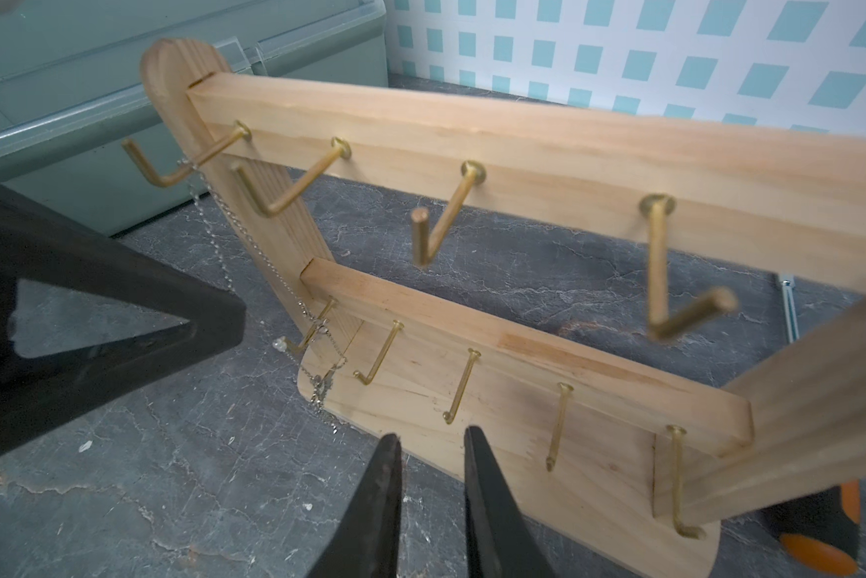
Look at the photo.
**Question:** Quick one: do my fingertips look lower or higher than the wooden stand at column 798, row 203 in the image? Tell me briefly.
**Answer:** The fingertips are lower in the image.

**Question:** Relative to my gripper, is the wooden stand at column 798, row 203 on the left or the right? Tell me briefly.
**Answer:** Confirmed: right.

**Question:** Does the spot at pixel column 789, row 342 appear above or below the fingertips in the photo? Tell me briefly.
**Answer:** In the photo, the spot at pixel column 789, row 342 is above the fingertips.

